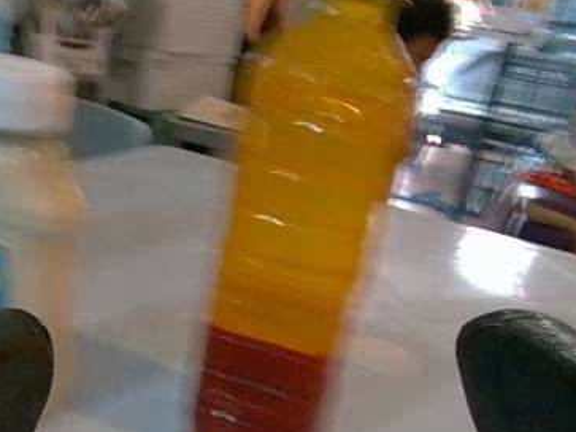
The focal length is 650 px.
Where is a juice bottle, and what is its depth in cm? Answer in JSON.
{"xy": [324, 140], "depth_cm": 20.6}
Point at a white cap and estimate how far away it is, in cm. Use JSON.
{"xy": [18, 94], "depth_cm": 21.3}
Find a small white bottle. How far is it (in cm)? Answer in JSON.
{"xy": [11, 205], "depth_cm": 22.4}
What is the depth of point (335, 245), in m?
0.22
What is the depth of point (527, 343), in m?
0.08
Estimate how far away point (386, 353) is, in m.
0.37
